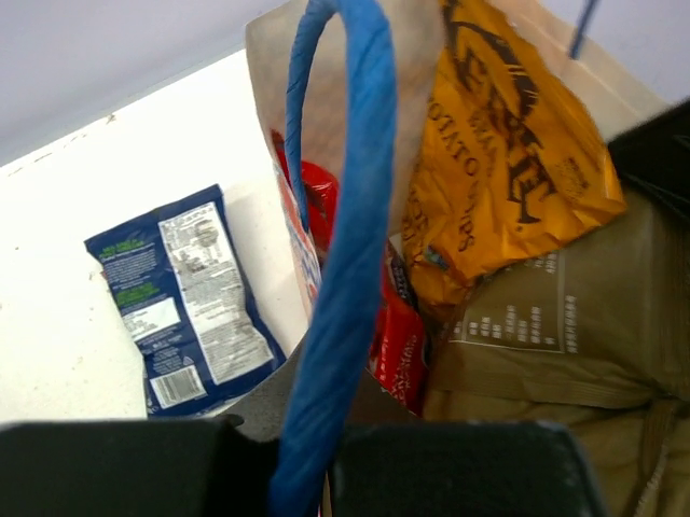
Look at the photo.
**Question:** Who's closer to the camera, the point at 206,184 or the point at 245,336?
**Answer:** The point at 245,336.

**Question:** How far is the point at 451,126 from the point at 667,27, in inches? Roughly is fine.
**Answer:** Around 14 in.

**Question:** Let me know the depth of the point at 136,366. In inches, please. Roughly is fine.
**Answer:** Around 15 in.

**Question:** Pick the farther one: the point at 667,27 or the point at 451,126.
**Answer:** The point at 667,27.

